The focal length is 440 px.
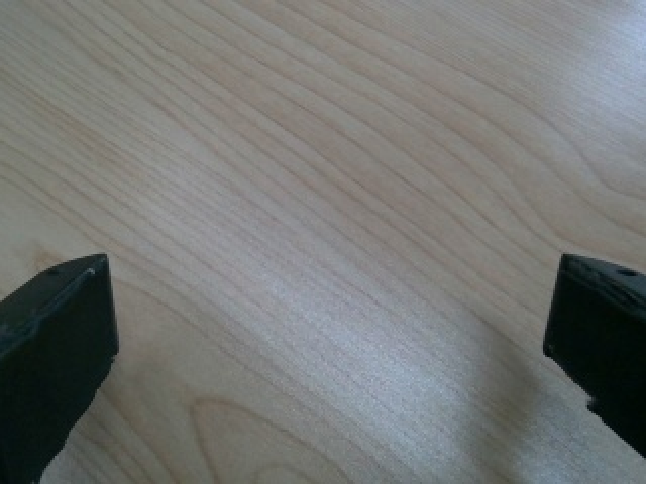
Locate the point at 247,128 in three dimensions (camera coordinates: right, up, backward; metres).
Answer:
(-0.024, 0.035, -0.135)

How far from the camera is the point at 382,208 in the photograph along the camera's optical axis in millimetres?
125

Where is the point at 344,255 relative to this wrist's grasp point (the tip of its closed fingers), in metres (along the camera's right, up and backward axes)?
(0.005, 0.003, -0.004)

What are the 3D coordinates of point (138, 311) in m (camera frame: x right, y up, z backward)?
(-0.046, -0.017, -0.106)

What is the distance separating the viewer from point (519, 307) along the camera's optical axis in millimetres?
114

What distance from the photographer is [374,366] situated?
104mm

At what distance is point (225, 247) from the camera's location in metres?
0.115

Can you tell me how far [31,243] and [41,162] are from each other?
0.027 metres

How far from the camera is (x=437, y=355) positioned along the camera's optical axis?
0.107 metres

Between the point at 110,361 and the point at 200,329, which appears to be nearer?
the point at 110,361

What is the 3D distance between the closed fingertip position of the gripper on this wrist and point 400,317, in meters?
0.023

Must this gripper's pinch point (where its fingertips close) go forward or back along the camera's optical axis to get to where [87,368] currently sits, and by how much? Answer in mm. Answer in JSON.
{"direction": "back", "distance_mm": 40}

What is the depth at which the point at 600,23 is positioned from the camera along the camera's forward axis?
16.9cm

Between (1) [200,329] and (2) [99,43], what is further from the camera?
(2) [99,43]

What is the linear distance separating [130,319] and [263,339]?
0.033 metres

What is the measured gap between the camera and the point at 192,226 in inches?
4.63

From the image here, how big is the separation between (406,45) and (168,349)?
12.8 centimetres

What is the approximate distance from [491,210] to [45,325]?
0.112 metres

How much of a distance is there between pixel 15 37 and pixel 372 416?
6.76 inches

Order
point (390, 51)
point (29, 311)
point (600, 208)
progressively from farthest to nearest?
point (390, 51), point (600, 208), point (29, 311)

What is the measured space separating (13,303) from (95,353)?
18 millimetres

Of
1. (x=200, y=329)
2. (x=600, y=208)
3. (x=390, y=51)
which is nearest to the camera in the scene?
(x=200, y=329)

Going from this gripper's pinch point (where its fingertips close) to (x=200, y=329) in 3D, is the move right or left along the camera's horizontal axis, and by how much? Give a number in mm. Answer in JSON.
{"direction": "left", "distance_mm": 30}

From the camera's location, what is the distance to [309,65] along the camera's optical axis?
149 mm

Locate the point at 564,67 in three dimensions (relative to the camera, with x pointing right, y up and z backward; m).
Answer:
(0.082, 0.060, -0.156)

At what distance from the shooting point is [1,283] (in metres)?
0.106

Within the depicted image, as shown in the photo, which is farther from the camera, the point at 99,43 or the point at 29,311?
the point at 99,43
